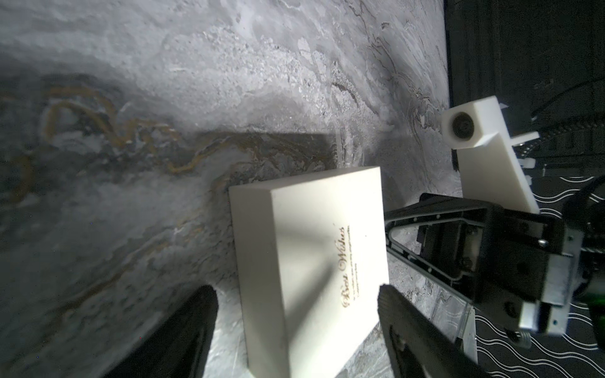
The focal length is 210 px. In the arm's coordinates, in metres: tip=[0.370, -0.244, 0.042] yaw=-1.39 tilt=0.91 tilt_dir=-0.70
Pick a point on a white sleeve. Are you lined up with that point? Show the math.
White sleeve: pixel (310, 236)
Where the gripper would land if lowered vertically: (298, 298)
Error right in the picture ≈ 0.003 m
Error up in the picture ≈ 0.027 m
Picture right, in the arm's axes = (cos(yaw), sin(yaw)) = (cos(-1.39), sin(-1.39)) = (0.180, -0.984)
Picture up, in the arm's axes = (-sin(yaw), cos(yaw)) = (0.984, 0.180)
Move = error right × picture right + error up × picture up = 0.003 × (0.180, -0.984) + 0.027 × (0.984, 0.180) = (0.027, 0.002) m
Target = tip + move = (0.370, -0.244) + (0.027, 0.002) = (0.397, -0.242) m
Length of the move = √(0.027² + 0.002²) = 0.027 m
Lined up (within 0.02 m)? 0.027 ≥ 0.02, so no
